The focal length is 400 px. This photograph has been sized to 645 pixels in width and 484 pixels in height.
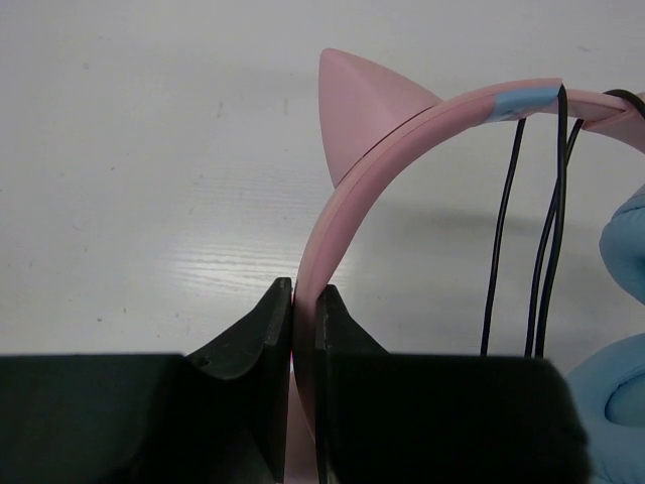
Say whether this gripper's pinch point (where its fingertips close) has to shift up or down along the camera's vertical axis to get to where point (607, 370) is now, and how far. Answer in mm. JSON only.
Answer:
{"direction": "down", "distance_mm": 29}

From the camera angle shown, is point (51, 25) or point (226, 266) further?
point (51, 25)

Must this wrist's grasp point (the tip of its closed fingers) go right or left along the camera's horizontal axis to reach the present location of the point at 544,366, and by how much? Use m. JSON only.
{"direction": "right", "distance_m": 0.025}

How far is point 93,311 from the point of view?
1.207 ft

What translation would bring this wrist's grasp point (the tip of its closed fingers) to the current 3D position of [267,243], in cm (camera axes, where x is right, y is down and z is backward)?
(-4.4, -1.9, -21.2)

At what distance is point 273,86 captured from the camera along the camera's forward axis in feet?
1.254

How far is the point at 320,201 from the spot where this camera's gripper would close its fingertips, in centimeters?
22.1

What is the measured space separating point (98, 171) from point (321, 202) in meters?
0.224

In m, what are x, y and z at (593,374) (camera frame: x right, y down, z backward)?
(0.101, 0.048, -0.147)

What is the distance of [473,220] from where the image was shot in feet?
1.140

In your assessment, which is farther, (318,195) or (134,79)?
(134,79)

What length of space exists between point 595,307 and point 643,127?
24.1cm

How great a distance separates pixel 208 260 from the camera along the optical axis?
1.196ft

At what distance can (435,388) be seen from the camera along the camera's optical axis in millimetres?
32

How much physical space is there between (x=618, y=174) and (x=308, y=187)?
0.891ft

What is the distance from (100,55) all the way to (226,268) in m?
0.262

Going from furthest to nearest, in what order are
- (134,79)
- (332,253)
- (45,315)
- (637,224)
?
(134,79) → (45,315) → (637,224) → (332,253)

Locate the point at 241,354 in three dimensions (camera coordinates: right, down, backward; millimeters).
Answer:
(-17, 22, -81)

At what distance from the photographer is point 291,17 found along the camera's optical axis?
15.37 inches

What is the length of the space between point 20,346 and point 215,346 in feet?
1.285

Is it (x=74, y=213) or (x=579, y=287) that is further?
(x=74, y=213)

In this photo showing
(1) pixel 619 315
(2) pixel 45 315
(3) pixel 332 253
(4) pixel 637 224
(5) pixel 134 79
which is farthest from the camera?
(5) pixel 134 79

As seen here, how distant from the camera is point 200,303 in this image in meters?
0.360

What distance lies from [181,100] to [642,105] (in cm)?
36.9

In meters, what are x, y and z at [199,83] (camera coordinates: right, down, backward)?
(-0.122, -0.161, -0.390)

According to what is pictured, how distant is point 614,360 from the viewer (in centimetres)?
14.5

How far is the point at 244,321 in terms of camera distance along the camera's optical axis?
4.08 inches
